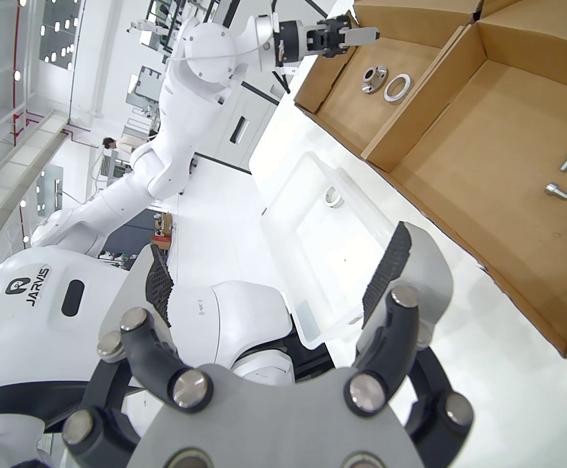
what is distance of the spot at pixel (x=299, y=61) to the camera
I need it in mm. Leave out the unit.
364
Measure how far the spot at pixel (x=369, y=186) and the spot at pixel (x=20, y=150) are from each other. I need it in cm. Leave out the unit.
726
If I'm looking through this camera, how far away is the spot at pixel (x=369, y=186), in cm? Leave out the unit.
43
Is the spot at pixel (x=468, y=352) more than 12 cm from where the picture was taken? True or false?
True
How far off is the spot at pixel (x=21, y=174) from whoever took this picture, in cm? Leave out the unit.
443
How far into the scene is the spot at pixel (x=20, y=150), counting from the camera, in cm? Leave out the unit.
448
